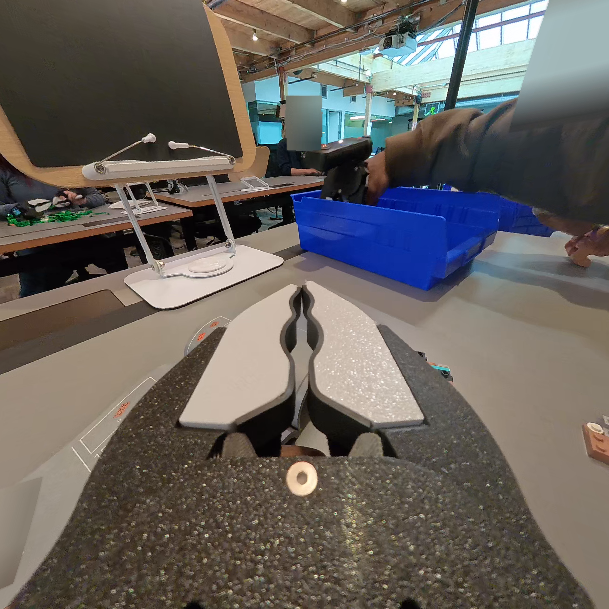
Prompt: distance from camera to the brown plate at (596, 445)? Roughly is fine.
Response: 16 cm

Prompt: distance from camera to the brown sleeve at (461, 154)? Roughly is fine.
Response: 36 cm

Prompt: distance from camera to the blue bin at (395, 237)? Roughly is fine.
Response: 35 cm

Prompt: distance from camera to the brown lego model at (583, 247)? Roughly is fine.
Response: 40 cm

